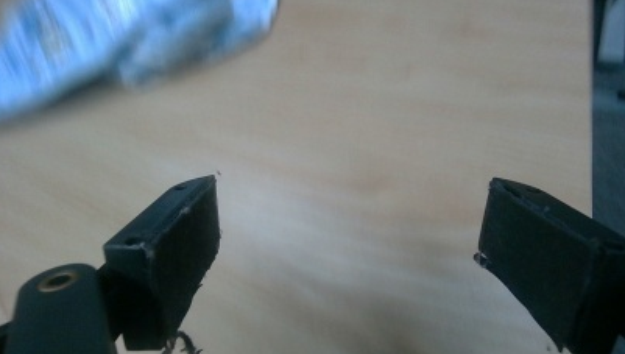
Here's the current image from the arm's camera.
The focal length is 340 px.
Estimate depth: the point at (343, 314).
14.1 cm
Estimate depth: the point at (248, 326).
14.2 cm
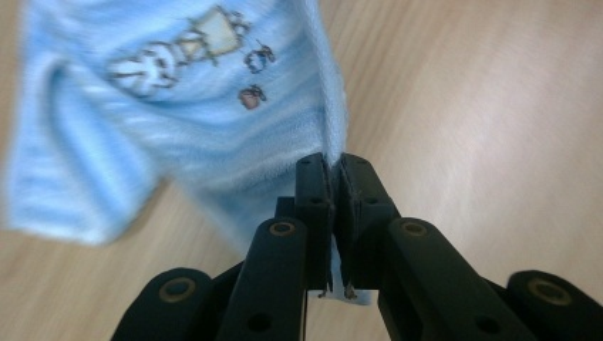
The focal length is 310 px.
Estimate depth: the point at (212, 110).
17.2 cm
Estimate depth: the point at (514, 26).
16.2 cm
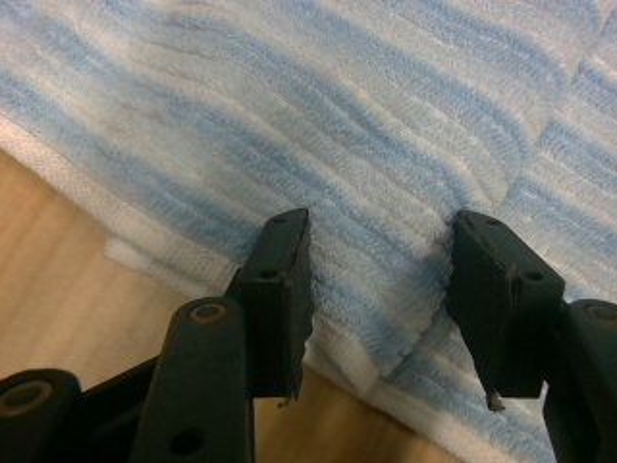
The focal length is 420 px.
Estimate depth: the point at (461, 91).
12.4 cm
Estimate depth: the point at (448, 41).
12.5 cm
